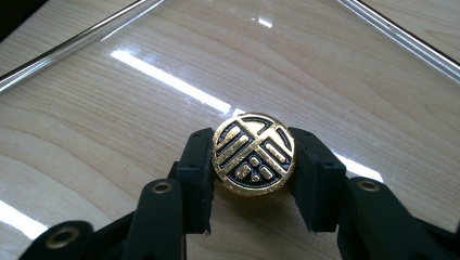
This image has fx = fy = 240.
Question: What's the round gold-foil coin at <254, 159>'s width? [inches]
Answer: 1.1 in

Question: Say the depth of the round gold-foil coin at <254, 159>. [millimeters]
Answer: 79 mm

